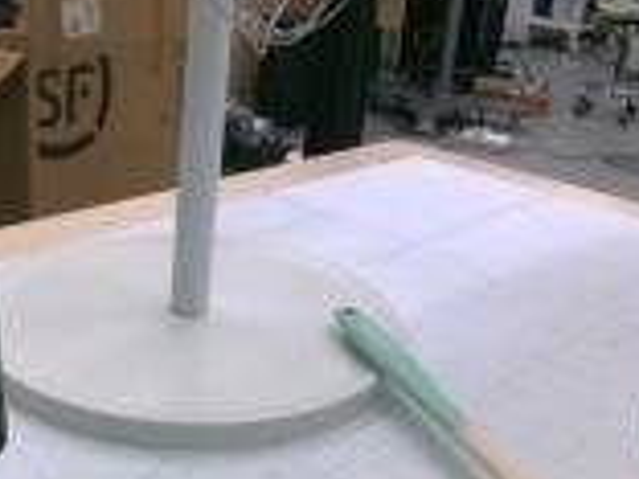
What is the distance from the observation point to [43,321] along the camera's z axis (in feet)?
1.338

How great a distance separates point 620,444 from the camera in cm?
38.3

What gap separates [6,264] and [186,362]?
5.46 inches

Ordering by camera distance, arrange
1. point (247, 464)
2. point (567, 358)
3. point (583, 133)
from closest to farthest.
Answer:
point (247, 464) → point (567, 358) → point (583, 133)

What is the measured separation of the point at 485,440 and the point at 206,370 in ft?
0.390

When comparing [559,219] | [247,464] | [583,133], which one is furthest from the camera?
[583,133]

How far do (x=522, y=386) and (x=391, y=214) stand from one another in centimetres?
23.7

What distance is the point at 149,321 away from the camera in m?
0.419

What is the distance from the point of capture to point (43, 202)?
5.975 feet

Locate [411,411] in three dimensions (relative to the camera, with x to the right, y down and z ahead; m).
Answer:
(0.039, 0.075, 0.389)

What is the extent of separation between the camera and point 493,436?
1.241 ft

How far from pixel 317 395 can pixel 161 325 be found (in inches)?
3.57

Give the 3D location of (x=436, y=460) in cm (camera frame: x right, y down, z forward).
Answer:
(4.5, 8.8, 35.6)

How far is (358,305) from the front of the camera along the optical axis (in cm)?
45.8

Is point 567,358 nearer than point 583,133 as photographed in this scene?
Yes

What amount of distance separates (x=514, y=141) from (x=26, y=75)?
221.6 cm

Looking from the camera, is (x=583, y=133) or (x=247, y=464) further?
(x=583, y=133)

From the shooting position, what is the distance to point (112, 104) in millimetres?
1931

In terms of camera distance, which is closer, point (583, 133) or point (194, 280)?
point (194, 280)

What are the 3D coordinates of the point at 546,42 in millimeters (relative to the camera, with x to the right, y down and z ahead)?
(1222, -1067, 4987)

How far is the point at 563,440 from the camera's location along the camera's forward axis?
0.382m

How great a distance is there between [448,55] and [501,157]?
56.3 cm

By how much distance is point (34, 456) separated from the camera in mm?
329
